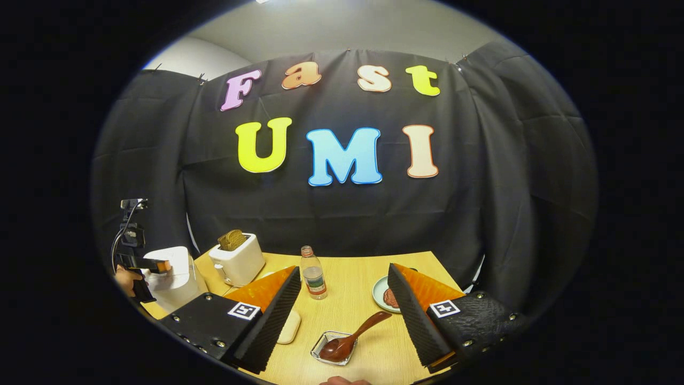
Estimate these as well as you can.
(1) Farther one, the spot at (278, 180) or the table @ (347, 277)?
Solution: The spot at (278, 180), by depth.
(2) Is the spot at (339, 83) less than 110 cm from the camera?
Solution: Yes.
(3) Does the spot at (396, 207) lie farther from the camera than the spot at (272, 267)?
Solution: Yes.
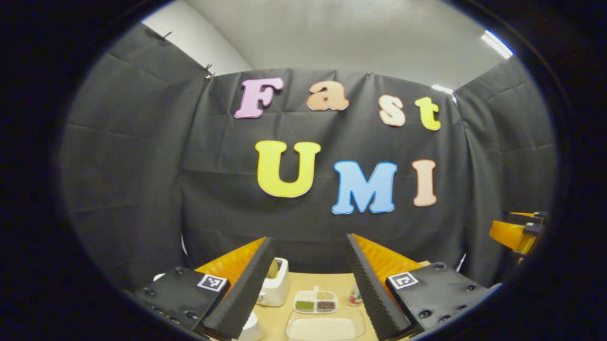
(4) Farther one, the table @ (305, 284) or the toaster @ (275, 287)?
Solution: The table, by depth.
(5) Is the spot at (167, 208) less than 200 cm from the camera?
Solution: Yes.
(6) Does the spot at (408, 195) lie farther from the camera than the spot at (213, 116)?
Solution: No.
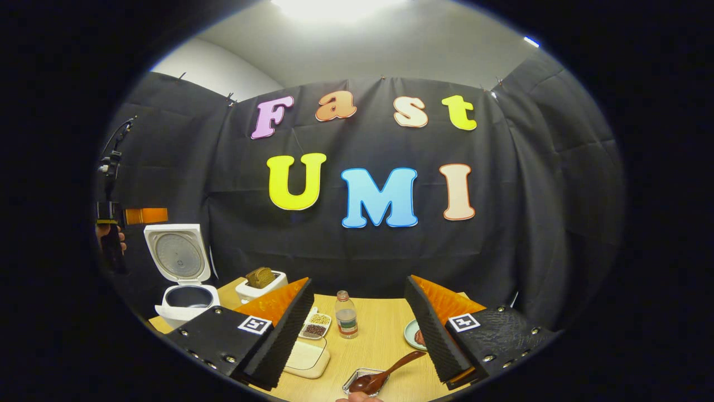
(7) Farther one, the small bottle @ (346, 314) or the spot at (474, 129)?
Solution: The spot at (474, 129), by depth.
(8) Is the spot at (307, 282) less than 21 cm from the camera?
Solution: Yes.
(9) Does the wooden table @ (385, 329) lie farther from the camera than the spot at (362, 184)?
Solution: No.
